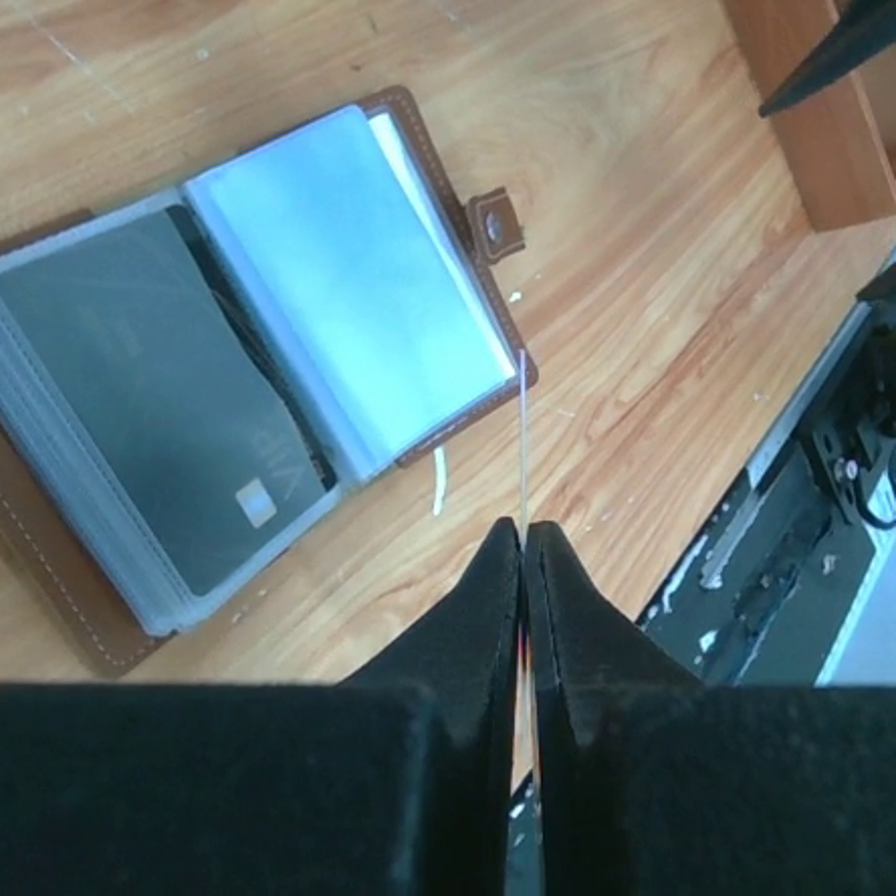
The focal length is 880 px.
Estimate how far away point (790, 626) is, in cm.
43.3
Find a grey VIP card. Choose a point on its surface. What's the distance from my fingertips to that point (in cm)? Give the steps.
Where the fingertips would meet: at (529, 529), depth ≈ 14.9 cm
Grey VIP card: at (118, 311), depth ≈ 20.4 cm
Ahead = object depth - fingertip depth = 20.4 - 14.9 = 5.5 cm
Right of the fingertips ≈ -9.7 cm
Down from the fingertips ≈ -4.4 cm
Straight-line distance = sqrt(ahead^2 + right^2 + down^2) = sqrt(5.5^2 + (-9.7)^2 + (-4.4)^2) = 12.0 cm
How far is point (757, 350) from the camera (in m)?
0.440
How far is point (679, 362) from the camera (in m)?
0.392
